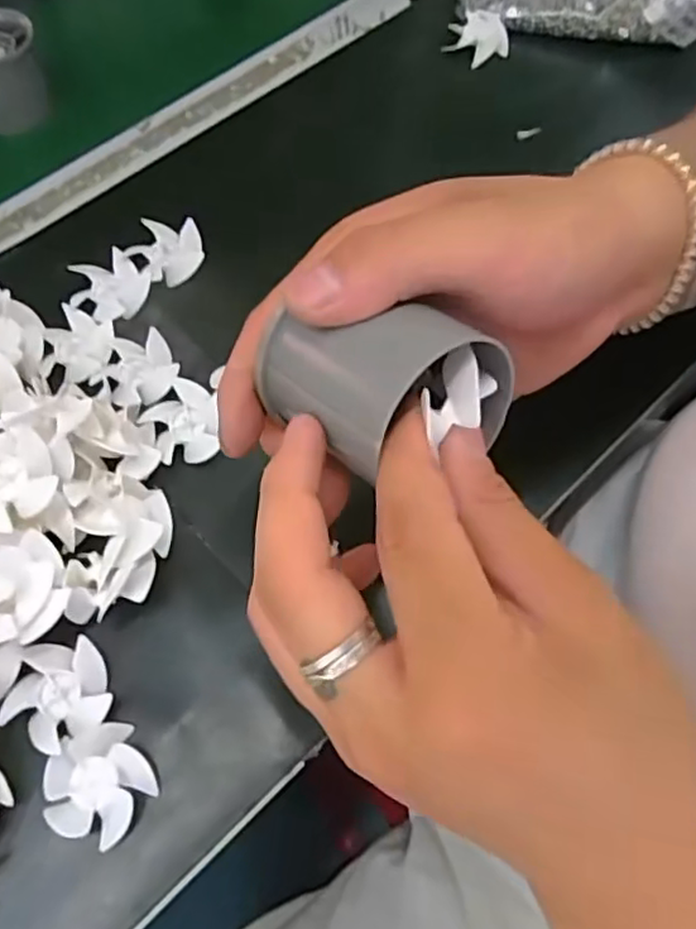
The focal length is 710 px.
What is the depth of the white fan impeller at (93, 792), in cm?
27.3
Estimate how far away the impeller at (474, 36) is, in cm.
48.5
